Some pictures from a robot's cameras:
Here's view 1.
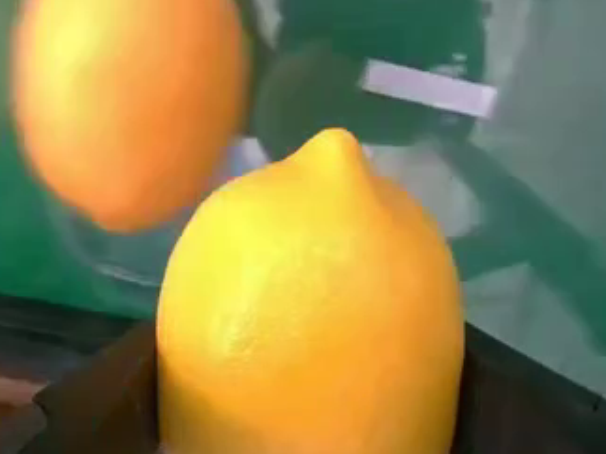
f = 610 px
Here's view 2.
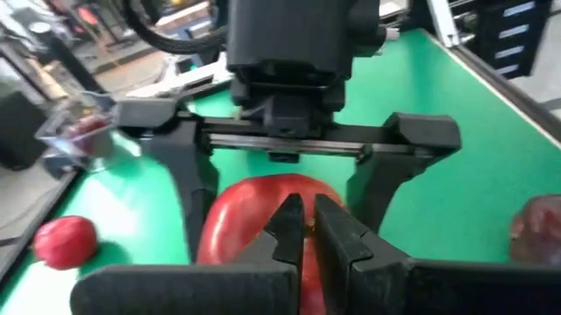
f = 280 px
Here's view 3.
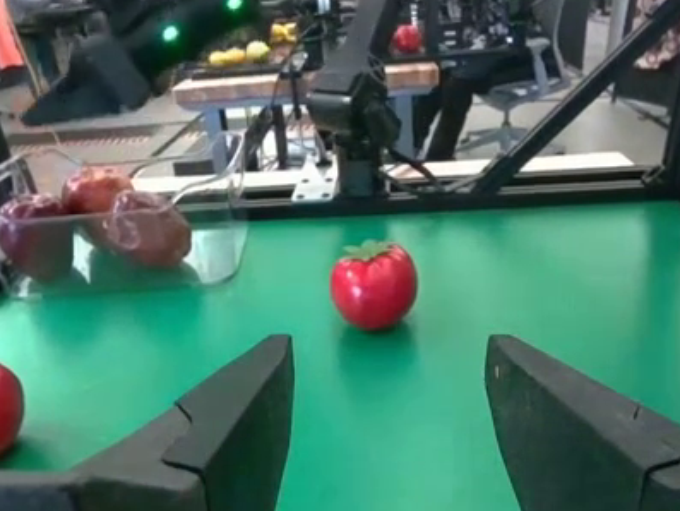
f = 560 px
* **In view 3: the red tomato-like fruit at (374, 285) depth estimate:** 413 mm
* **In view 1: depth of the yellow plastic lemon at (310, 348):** 79 mm
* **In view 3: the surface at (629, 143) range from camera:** 3332 mm
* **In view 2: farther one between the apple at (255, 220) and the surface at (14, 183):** the surface at (14, 183)
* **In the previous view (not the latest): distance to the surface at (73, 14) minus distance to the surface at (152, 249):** 3745 mm
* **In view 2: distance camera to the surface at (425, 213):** 283 mm
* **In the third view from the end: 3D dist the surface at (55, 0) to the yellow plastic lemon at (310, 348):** 97 mm
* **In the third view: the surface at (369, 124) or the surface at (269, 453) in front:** the surface at (269, 453)
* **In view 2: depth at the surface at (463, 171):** 302 mm
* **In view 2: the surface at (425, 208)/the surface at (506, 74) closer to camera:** the surface at (425, 208)
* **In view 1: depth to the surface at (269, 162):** 190 mm
